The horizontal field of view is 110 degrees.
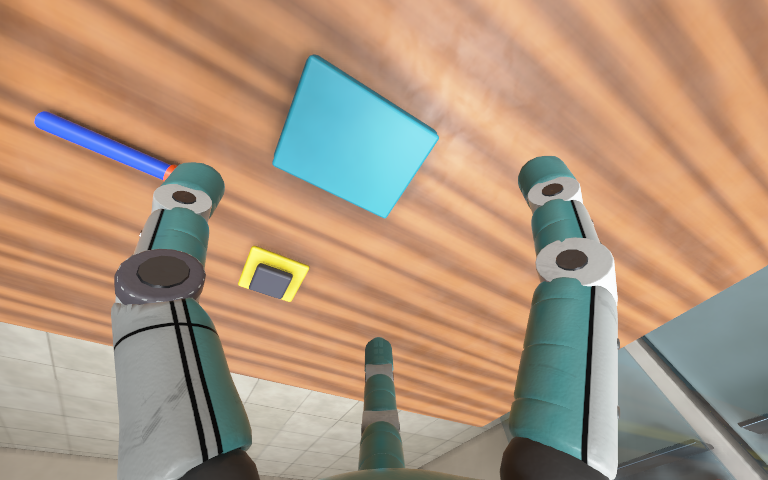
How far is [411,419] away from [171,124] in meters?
2.803

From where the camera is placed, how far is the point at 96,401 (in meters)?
2.023

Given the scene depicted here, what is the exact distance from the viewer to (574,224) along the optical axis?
2.71 inches

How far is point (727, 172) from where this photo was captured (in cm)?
32.6

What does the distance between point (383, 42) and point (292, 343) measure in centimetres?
46.6

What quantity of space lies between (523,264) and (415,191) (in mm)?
206

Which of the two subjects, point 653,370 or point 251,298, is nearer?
point 251,298

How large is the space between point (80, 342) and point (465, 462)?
326.6cm

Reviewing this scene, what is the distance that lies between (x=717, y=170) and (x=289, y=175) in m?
0.505

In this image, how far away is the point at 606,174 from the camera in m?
0.321

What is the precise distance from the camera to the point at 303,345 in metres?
0.492

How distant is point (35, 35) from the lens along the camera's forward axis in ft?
0.742

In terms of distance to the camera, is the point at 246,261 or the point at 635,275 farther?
the point at 635,275

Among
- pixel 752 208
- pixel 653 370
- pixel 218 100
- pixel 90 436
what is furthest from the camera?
pixel 90 436

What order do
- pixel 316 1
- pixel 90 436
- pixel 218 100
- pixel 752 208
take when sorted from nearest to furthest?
1. pixel 316 1
2. pixel 218 100
3. pixel 752 208
4. pixel 90 436

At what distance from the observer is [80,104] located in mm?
257

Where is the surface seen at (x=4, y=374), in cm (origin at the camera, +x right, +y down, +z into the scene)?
(-248.2, 88.0, 177.4)

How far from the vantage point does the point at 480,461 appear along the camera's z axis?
2.576m

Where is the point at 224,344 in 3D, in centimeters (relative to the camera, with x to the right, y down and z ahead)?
(-28.2, 18.5, 48.0)

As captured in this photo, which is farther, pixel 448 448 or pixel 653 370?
pixel 448 448

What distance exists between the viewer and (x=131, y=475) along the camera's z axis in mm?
38

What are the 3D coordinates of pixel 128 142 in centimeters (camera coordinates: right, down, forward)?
(-26.2, -10.0, 27.8)

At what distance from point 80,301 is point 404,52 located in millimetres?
563
